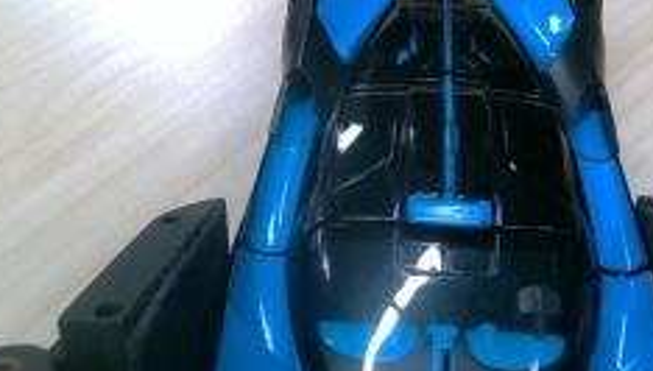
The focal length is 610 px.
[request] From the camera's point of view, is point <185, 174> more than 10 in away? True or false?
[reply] False
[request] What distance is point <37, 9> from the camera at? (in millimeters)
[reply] 190 mm
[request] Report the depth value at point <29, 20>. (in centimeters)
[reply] 18.8 cm
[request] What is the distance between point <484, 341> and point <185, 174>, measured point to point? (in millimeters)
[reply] 98 mm
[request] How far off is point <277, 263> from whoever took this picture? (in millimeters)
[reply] 80 mm
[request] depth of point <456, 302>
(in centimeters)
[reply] 7.3 cm
